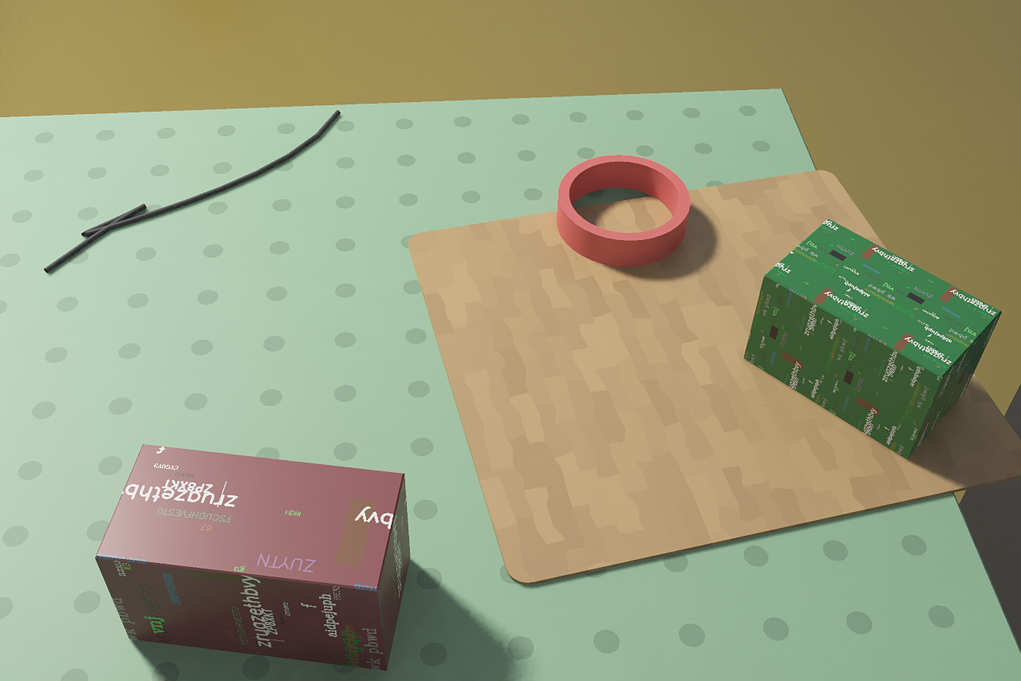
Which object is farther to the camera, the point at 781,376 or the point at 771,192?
the point at 771,192

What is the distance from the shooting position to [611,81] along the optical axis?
213.9 centimetres

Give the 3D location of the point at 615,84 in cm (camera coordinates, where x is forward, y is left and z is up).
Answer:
(213.4, -18.8, 46.0)

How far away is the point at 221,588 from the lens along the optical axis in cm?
56.1

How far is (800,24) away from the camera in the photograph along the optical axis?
2.28 meters

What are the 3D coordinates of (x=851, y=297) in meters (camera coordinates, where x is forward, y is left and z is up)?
(0.684, -0.196, 0.025)

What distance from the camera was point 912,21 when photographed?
229.9 centimetres

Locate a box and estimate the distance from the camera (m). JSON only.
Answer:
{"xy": [869, 336], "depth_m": 0.665}

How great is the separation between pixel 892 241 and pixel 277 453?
139.7 centimetres

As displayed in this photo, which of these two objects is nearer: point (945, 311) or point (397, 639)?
point (397, 639)

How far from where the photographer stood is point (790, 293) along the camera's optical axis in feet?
2.26

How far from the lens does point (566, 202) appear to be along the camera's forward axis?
0.81m

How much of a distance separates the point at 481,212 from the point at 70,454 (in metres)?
0.32

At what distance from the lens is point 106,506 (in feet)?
2.19

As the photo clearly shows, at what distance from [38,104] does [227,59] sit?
0.34m

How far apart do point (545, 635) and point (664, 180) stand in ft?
1.17

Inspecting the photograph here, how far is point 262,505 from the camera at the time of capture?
576 mm

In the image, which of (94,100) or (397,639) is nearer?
(397,639)
